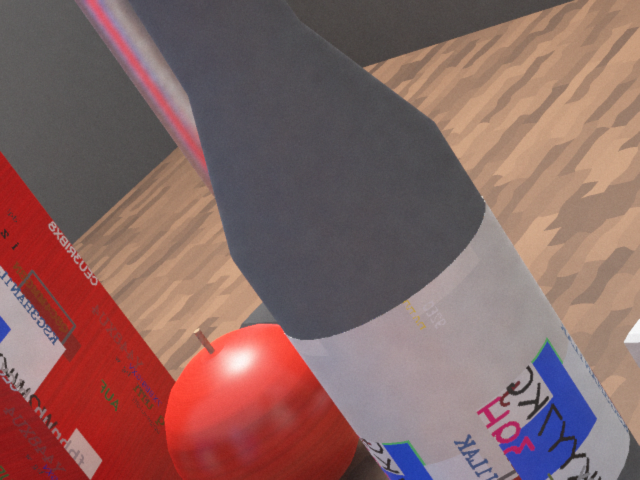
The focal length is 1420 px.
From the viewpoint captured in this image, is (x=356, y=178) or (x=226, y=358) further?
(x=226, y=358)

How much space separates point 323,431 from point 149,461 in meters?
0.091

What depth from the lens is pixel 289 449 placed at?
1.605 feet

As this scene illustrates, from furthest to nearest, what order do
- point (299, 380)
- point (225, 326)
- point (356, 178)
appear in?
point (225, 326)
point (299, 380)
point (356, 178)

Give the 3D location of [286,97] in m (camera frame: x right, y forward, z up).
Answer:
(-0.008, 0.321, 0.032)

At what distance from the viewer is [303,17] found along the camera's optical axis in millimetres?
1006

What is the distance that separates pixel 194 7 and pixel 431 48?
25.15 inches

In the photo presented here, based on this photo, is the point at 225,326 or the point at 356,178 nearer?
the point at 356,178

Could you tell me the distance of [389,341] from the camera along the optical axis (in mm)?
332

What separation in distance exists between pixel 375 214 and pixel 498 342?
0.045 meters

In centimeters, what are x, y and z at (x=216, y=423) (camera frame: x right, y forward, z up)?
(-3.6, 49.1, -6.3)

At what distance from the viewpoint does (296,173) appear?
0.321 m

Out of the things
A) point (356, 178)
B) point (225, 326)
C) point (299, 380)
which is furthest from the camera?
point (225, 326)

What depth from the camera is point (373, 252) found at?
0.323 m

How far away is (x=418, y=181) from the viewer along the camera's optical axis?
0.326 meters

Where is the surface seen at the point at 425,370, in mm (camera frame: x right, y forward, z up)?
(25, 334, -31)

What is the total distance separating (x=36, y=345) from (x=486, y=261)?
23.8 cm

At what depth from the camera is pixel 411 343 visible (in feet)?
1.088

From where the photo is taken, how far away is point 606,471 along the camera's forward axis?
1.166ft

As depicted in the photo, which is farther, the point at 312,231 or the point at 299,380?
the point at 299,380

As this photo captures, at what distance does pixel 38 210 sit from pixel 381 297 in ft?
0.844

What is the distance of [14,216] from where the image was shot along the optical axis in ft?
1.768

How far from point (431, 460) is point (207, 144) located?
94 mm
